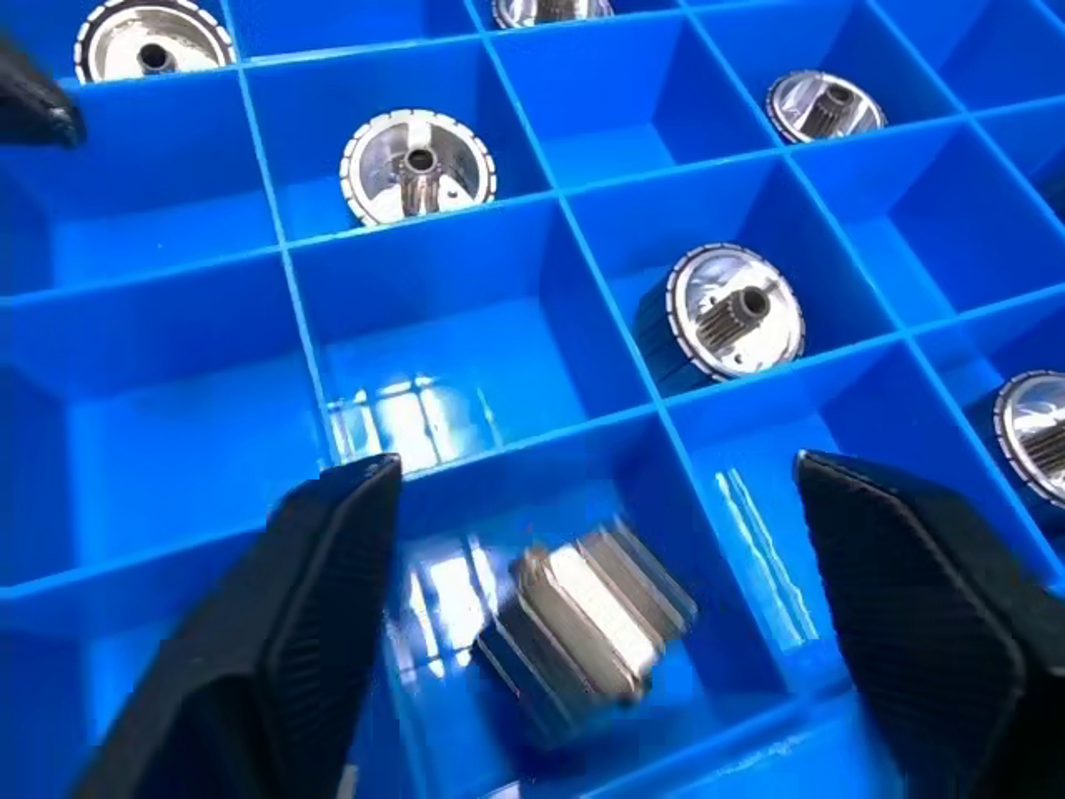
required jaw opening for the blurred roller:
3 centimetres
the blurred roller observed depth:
10 centimetres
